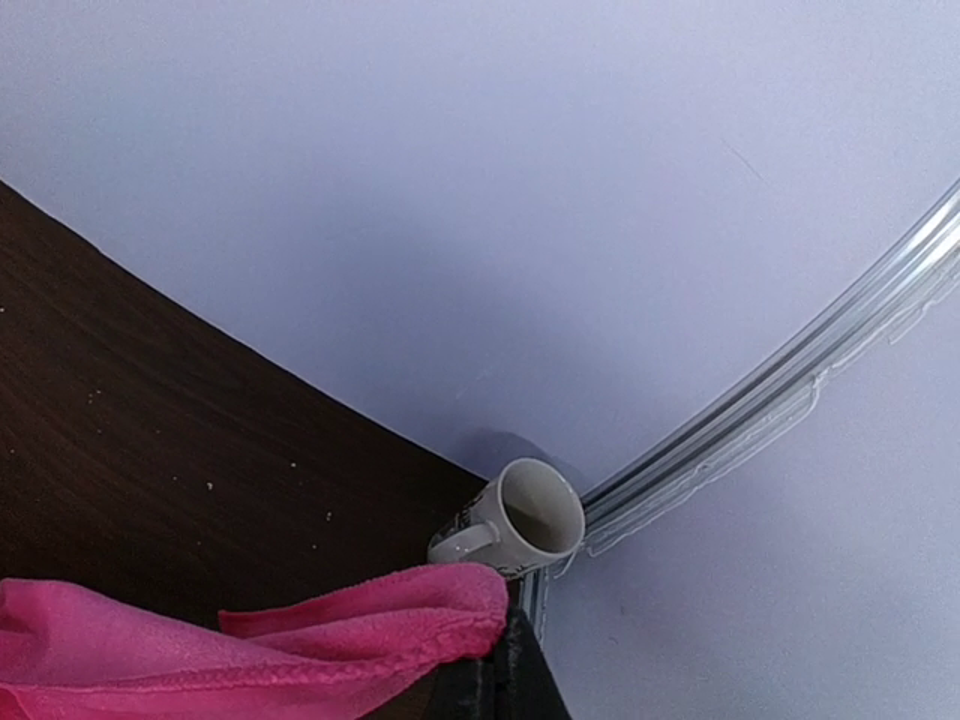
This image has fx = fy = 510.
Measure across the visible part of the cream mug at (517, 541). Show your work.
Real size ≈ 7.8 cm
Opposite edges: (475, 498), (541, 566)
Size in pixels = √((541 − 475)² + (566 − 498)²) = 95 px
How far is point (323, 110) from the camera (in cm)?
35.0
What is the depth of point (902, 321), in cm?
33.6
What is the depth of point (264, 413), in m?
0.465
